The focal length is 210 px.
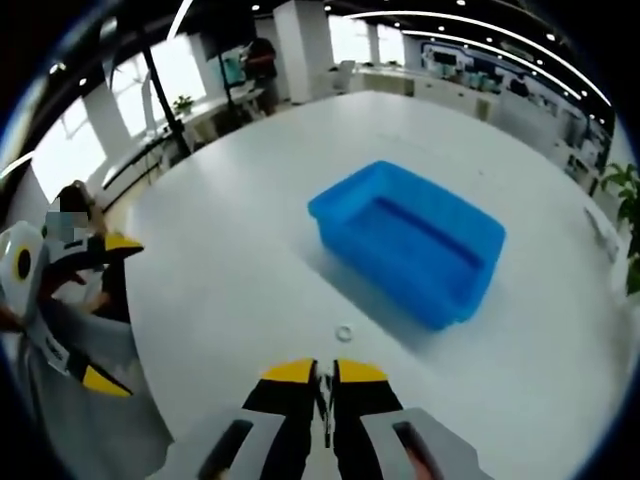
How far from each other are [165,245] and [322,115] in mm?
551

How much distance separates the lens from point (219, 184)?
0.35 metres

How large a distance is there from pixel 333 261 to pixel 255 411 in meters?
0.17

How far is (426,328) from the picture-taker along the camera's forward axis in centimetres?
16.3

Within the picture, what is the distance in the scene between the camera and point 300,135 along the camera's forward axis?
0.44 meters

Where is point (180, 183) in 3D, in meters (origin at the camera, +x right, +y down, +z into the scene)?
(-0.335, -0.169, 0.397)

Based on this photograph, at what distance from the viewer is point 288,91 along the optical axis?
3251 millimetres

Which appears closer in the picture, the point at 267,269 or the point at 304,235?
the point at 267,269

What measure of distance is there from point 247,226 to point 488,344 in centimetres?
30.8

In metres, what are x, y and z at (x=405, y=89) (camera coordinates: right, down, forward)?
(1.324, -2.665, 2.448)

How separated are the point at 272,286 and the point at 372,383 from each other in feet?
0.50

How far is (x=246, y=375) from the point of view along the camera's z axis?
6.07 inches

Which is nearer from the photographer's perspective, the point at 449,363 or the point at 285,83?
the point at 449,363

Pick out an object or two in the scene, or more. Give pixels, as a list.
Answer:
- tweezers [323, 394]

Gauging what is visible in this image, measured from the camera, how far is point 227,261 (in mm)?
233

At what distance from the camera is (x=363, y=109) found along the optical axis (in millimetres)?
560

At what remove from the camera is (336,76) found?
1571 mm

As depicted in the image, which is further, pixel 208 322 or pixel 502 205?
pixel 502 205
